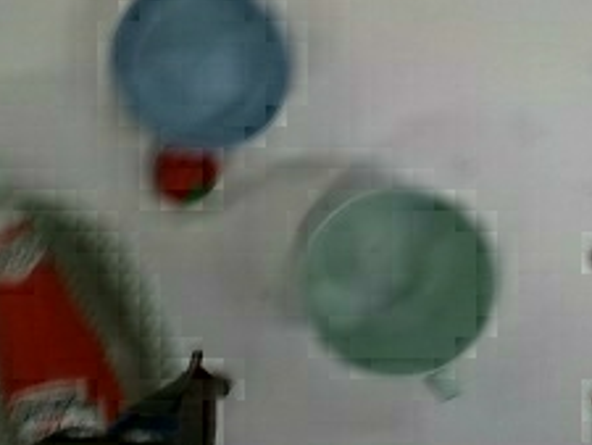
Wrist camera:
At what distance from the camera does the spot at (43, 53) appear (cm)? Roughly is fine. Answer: around 52 centimetres
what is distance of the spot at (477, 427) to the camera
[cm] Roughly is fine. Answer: around 51 centimetres
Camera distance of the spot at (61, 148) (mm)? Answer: around 533 millimetres
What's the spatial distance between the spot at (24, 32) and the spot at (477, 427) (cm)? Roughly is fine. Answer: around 38 centimetres
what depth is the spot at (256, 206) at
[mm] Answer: around 535 millimetres
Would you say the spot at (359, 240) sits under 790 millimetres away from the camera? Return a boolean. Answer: true
